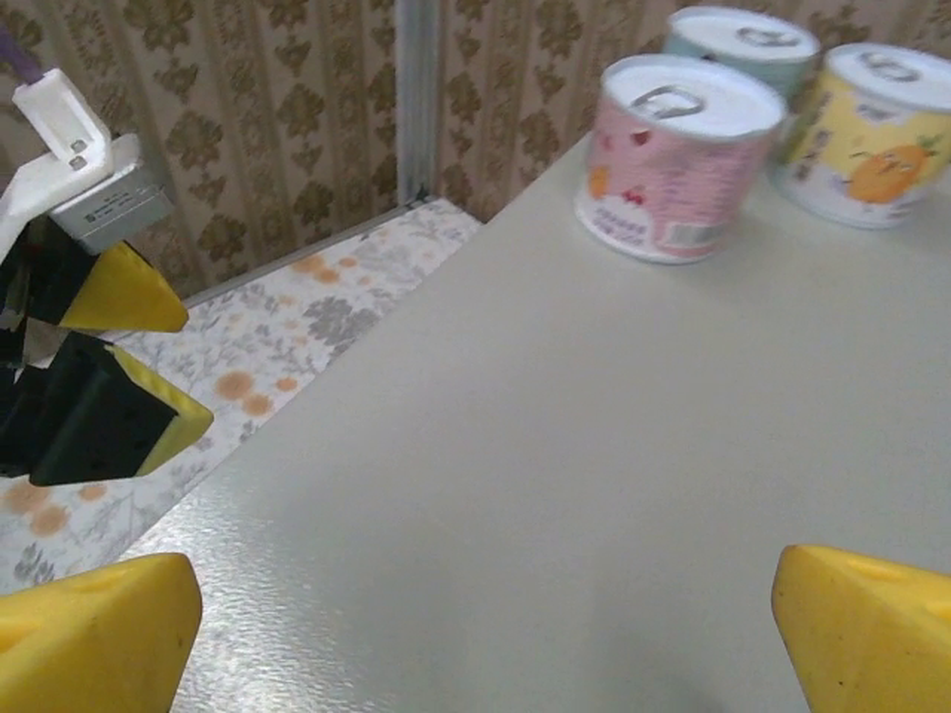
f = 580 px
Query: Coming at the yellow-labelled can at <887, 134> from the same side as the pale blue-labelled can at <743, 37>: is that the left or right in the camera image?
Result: left
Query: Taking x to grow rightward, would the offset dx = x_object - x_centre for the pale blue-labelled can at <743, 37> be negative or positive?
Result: positive
